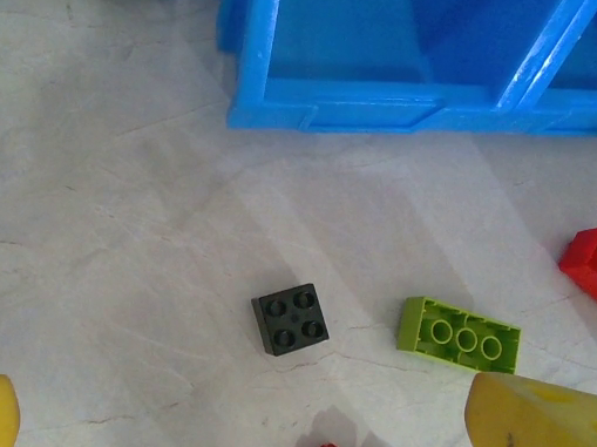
Q1. To drag the small black brick at [290, 319] away from the lime brick at [458, 334], should I pull it leftward in the picture?
A1. yes

Q2. Putting the lime brick at [458, 334] into the spot the small black brick at [290, 319] currently occupies means moving it which way in the image, right or left?
A2. left

